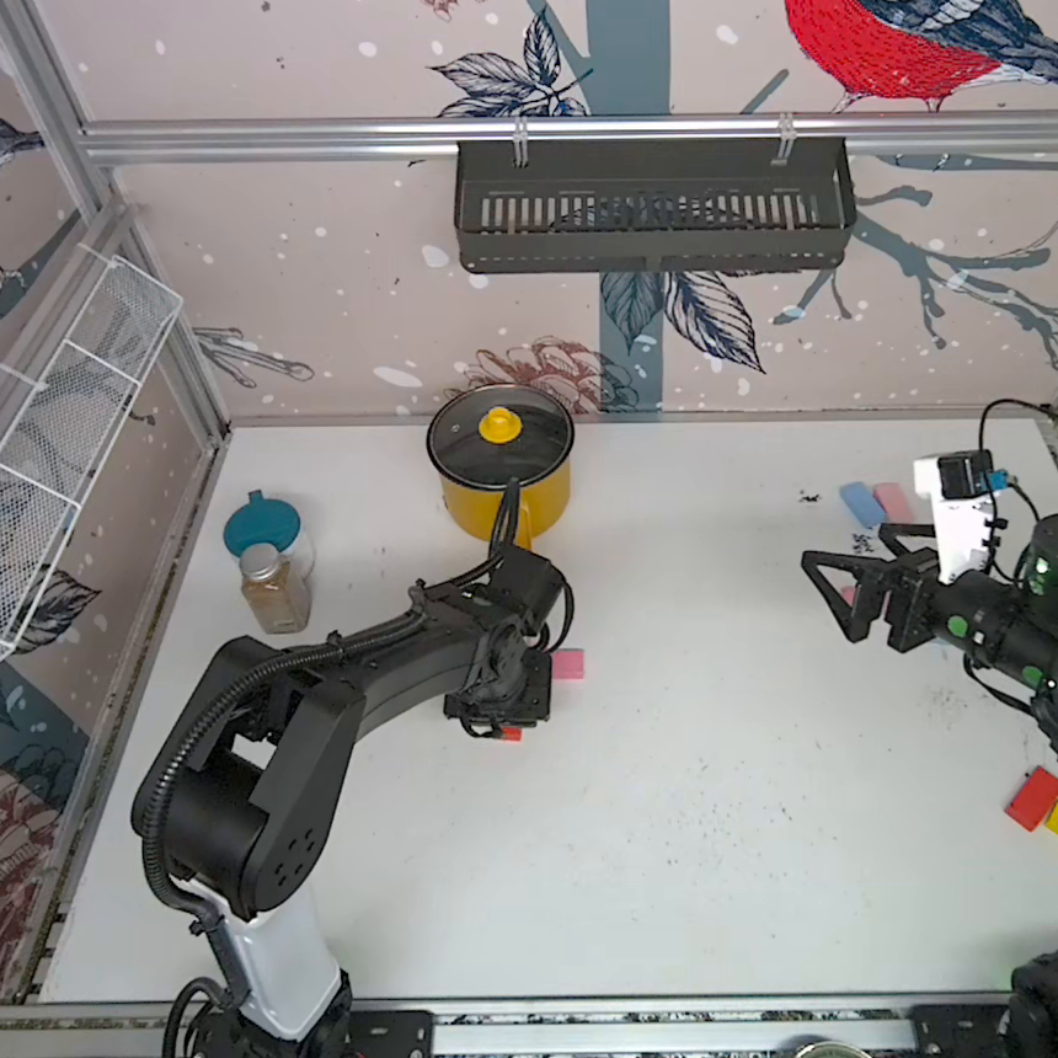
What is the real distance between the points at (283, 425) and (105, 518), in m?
0.288
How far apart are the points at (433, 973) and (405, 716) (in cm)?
34.2
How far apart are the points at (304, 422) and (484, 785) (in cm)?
61.7
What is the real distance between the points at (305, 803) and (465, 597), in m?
0.260
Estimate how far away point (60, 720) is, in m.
0.940
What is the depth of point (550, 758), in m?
0.922
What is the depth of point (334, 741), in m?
0.486
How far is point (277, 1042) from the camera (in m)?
0.627
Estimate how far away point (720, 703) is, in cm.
95.9
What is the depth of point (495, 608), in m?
0.717
